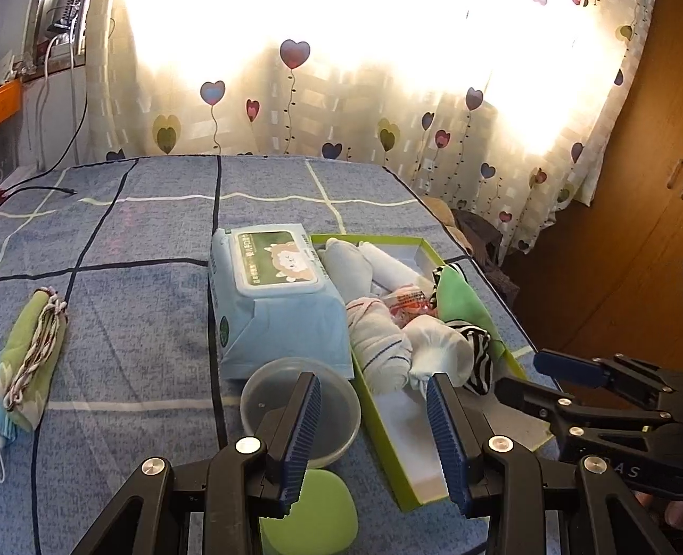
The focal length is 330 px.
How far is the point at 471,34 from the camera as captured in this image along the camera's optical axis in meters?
0.584

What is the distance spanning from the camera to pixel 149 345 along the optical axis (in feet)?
0.784

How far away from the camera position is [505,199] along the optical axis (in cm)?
88.7

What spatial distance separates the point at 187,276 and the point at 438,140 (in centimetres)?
69.1

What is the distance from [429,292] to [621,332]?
81.3 centimetres

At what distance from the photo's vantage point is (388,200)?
0.537 m

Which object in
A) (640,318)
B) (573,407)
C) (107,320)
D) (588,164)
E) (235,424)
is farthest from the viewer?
(588,164)

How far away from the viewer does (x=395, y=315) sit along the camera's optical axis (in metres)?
0.302

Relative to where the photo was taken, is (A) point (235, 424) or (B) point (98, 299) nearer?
(A) point (235, 424)

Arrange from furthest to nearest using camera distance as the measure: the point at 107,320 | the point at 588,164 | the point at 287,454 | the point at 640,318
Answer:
the point at 588,164, the point at 640,318, the point at 107,320, the point at 287,454

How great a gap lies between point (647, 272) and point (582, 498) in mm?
969

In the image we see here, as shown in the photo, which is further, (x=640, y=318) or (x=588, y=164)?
(x=588, y=164)

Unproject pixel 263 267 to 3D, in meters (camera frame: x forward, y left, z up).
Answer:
(0.238, 0.057, 0.007)

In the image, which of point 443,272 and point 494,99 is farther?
point 494,99

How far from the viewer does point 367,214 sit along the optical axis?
481mm

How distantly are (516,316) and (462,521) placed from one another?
104.5 cm

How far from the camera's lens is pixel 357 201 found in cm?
50.9

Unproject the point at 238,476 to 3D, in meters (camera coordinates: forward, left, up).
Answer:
(0.064, 0.025, -0.046)

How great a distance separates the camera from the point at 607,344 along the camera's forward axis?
2.400 feet

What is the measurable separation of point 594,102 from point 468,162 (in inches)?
17.21

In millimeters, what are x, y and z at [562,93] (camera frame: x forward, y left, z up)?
(642, -590, 526)

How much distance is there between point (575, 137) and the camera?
2.234 ft

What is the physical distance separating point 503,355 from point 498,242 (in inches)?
30.99
